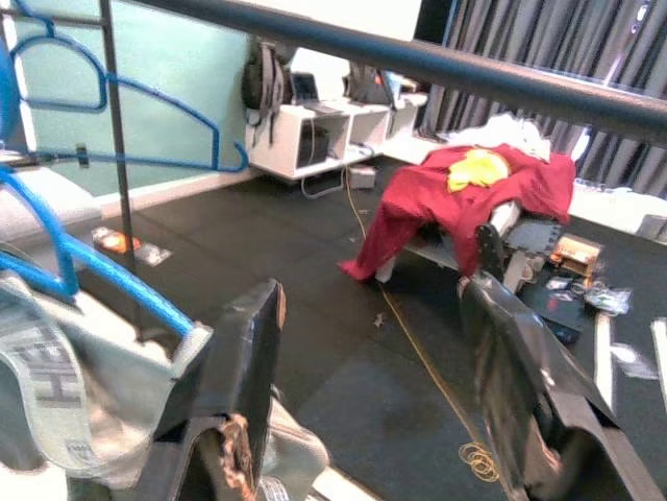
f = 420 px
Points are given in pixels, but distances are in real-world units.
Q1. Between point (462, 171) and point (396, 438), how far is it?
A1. 85.7cm

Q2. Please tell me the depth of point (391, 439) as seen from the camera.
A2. 102.2cm

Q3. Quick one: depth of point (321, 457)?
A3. 17.5cm

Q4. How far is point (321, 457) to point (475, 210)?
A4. 116.9cm

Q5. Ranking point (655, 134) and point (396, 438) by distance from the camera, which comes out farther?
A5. Point (396, 438)

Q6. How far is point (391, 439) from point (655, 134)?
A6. 98.4cm

